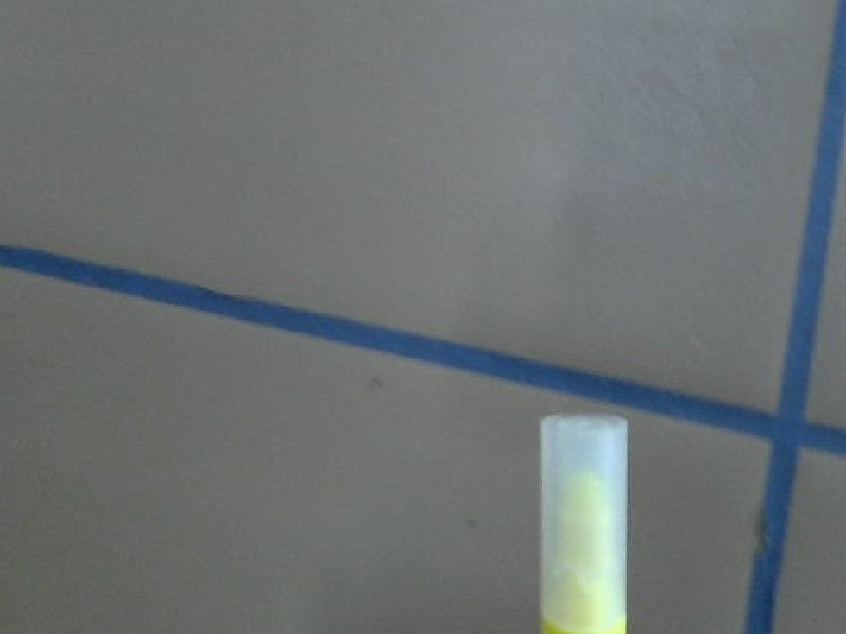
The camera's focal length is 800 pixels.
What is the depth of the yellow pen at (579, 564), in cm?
13.5
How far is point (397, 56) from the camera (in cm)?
35.1
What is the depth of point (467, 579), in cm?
30.2
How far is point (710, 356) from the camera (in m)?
0.313
